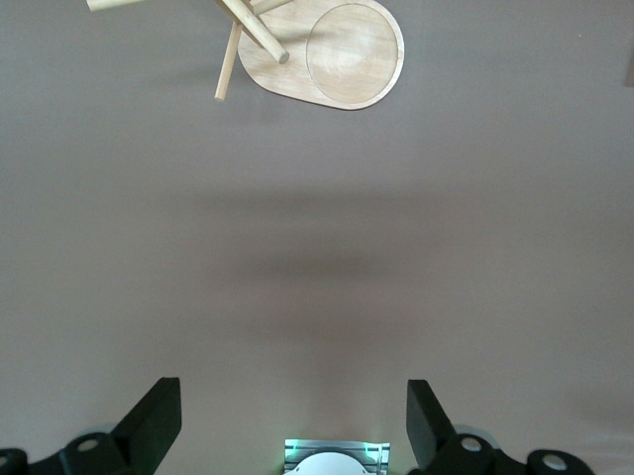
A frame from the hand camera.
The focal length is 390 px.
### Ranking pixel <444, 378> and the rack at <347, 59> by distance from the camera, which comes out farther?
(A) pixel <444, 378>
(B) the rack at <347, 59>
A

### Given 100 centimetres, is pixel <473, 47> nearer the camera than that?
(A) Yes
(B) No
A

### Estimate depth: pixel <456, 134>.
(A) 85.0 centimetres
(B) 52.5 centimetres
B

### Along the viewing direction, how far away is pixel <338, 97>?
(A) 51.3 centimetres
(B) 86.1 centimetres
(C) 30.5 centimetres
A

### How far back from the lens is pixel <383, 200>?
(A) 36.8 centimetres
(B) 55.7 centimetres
B

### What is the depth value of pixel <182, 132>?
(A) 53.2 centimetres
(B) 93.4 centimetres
A

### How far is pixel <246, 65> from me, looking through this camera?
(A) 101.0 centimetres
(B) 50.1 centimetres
B

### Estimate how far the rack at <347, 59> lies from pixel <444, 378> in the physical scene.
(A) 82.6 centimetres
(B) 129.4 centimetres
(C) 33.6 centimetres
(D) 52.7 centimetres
D

